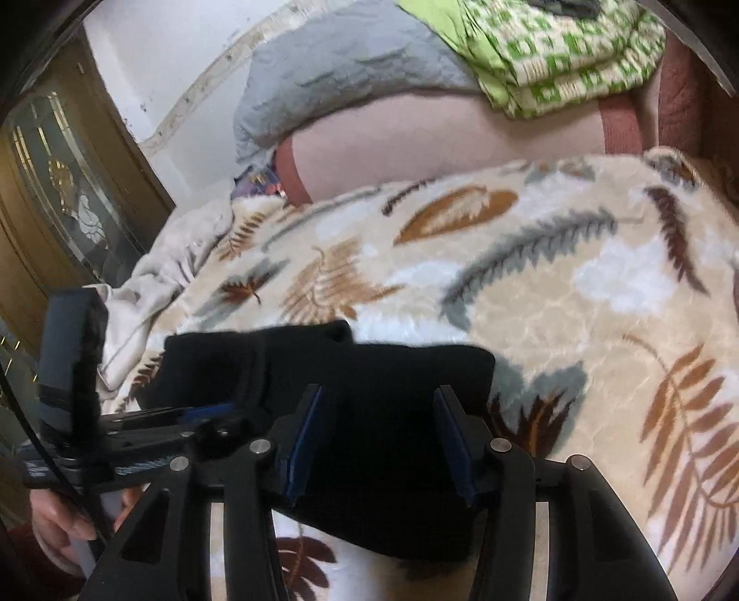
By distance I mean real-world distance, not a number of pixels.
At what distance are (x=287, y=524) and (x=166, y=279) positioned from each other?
1.727 feet

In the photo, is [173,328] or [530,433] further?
[173,328]

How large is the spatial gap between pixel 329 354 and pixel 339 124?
505 mm

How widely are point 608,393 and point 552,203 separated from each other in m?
0.232

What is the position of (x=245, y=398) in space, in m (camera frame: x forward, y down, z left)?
(0.189, 0.059, 0.097)

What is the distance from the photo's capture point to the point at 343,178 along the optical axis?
536 mm

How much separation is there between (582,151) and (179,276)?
2.606ft

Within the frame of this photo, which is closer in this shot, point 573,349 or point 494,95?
point 573,349

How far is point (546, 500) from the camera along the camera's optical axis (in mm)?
61

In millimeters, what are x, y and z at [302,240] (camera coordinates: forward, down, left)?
(423, -122, 116)

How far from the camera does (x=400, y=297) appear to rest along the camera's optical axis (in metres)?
0.254

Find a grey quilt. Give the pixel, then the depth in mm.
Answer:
(347, 79), 383 mm

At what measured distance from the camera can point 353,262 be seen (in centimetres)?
32.4

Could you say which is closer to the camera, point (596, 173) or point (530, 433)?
point (530, 433)

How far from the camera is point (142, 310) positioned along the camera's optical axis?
0.377m

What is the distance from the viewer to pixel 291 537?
0.459 feet

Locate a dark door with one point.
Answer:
(69, 194)

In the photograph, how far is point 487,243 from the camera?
0.262 m

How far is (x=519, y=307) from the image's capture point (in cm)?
19.7
